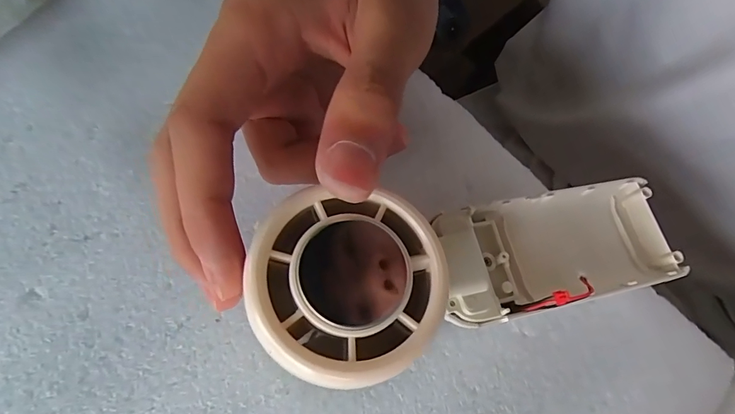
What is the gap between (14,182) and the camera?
0.568 ft

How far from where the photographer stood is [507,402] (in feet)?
0.504

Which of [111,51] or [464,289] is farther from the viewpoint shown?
[111,51]

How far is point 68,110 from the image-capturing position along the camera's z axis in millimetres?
186

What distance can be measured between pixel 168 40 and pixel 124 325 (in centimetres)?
13.4

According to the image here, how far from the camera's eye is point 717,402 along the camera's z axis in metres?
0.159

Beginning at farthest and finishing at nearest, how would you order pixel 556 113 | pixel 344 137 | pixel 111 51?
1. pixel 556 113
2. pixel 111 51
3. pixel 344 137

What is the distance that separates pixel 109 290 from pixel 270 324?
0.089 m

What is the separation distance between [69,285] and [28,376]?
3.2 cm

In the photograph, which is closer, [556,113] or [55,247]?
[55,247]

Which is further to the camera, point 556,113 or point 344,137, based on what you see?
point 556,113

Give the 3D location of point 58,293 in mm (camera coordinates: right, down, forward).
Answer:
(-114, 32, 157)

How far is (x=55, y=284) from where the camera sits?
0.519 feet

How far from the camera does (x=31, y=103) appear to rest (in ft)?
0.612

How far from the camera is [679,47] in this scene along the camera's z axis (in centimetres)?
20.9

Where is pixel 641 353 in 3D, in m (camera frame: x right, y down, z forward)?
(0.105, 0.056, 0.163)

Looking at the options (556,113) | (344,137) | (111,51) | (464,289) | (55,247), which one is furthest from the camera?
(556,113)

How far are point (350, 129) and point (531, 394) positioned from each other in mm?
118

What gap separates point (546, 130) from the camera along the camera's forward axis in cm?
30.8

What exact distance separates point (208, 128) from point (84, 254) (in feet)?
0.300

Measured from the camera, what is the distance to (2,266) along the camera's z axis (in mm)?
161

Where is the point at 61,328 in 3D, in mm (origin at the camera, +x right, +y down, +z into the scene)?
(-110, 44, 152)

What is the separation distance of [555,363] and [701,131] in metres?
0.146
